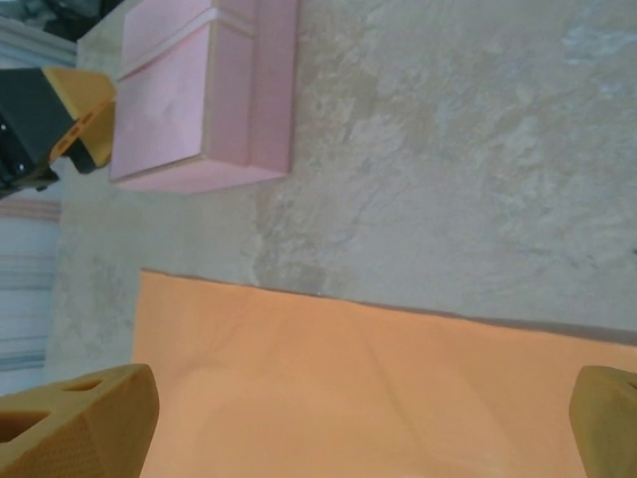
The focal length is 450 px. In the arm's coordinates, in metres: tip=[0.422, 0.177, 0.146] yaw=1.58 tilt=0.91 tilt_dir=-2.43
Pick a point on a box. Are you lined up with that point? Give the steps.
Box: at (206, 98)
Spot straight below the gripper: (558, 345)
Offset right in the image: about -0.175 m
Offset up in the image: about 0.142 m
Image right, in the arm's axes = (cos(yaw), sin(yaw)) = (cos(1.58), sin(1.58)) = (-0.009, 1.000)
Image up, in the arm's axes = (-sin(yaw), cos(yaw)) = (-1.000, -0.009)
Move = offset right * image right + offset up * image up = -0.175 * (-0.009, 1.000) + 0.142 * (-1.000, -0.009) = (-0.140, -0.176) m
New position = tip + move = (0.422, 0.177) + (-0.140, -0.176) = (0.282, 0.001) m
Length of the move = sqrt((-0.140)^2 + (-0.176)^2) = 0.225 m
Lined up (within 0.02 m)? 0.225 >= 0.02, so no
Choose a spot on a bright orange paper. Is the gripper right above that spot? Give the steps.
Bright orange paper: at (296, 397)
Spot straight below the gripper: (558, 345)
Offset right in the image: about -0.167 m
Offset up in the image: about -0.042 m
Image right, in the arm's axes = (cos(yaw), sin(yaw)) = (cos(1.58), sin(1.58)) = (-0.009, 1.000)
Image up, in the arm's axes = (-sin(yaw), cos(yaw)) = (-1.000, -0.009)
Move = offset right * image right + offset up * image up = -0.167 * (-0.009, 1.000) + (-0.042) * (-1.000, -0.009) = (0.044, -0.167) m
New position = tip + move = (0.422, 0.177) + (0.044, -0.167) = (0.466, 0.010) m
Length of the move = sqrt(0.044^2 + (-0.167)^2) = 0.173 m
Lined up (within 0.02 m)? 0.173 >= 0.02, so no
